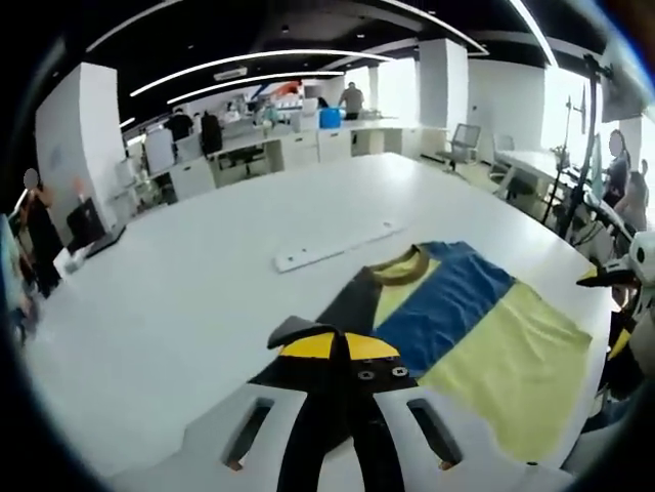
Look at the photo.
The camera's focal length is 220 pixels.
In this image, the depth of the spot at pixel [385, 218] is roughly 0.52 metres.
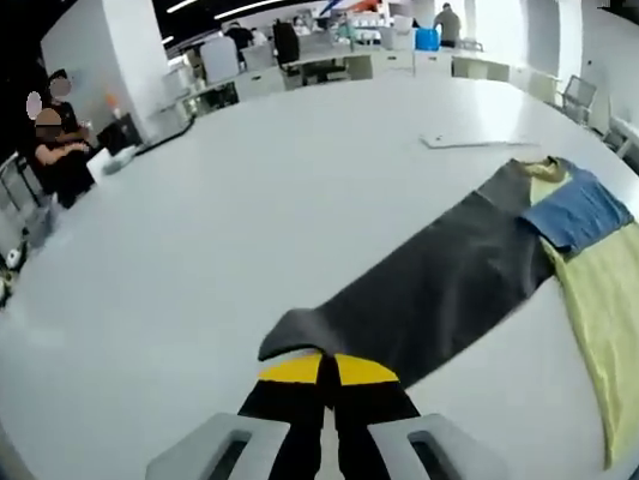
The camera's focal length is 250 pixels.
In this image, the depth of the spot at pixel [260, 381] is roughly 0.08 metres.
